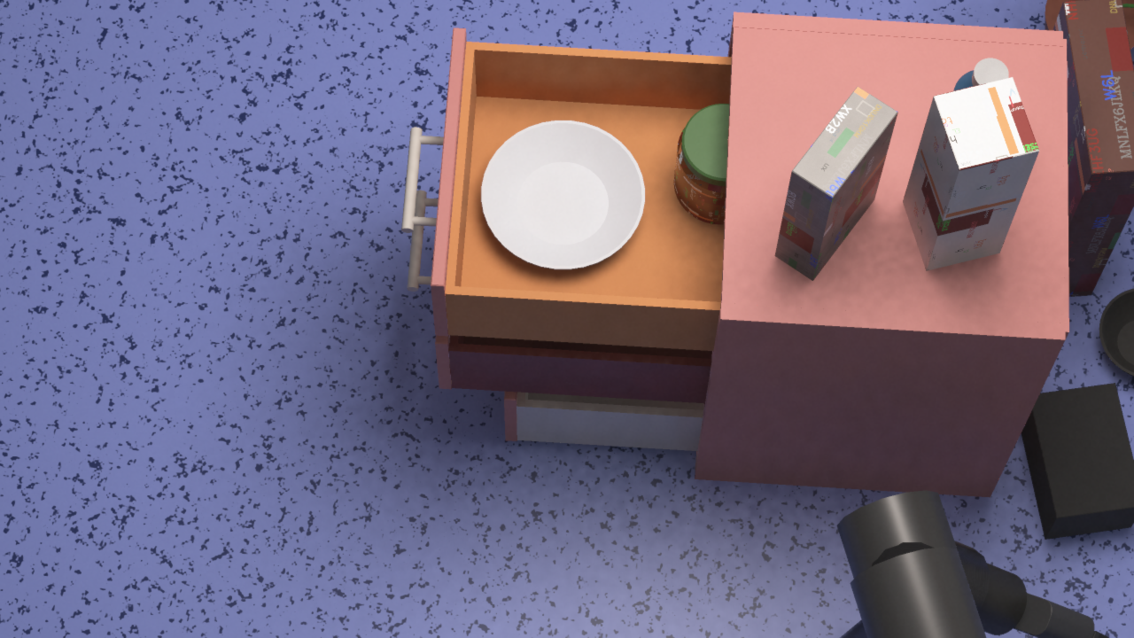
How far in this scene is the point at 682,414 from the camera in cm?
272.6

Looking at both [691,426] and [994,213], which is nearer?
[994,213]

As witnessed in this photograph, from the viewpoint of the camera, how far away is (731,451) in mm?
2736

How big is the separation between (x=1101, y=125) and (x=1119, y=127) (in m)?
0.017

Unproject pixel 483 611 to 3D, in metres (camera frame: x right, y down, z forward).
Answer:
(-0.084, 0.294, 2.766)

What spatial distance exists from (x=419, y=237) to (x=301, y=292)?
0.855ft

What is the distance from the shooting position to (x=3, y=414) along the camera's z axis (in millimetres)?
2841

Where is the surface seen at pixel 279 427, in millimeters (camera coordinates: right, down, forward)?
(-296, 112, 2838)

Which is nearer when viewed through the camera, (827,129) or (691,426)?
(827,129)

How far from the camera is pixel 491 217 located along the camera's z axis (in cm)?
257.9

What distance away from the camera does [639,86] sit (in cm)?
261.2

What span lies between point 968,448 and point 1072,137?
1.048ft

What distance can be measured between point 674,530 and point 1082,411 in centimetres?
42.8

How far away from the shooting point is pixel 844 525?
8.172 feet

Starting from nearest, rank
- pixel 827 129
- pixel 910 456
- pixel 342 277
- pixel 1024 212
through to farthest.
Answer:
pixel 827 129 → pixel 1024 212 → pixel 910 456 → pixel 342 277

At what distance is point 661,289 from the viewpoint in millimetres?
2578

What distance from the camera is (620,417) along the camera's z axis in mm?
2739
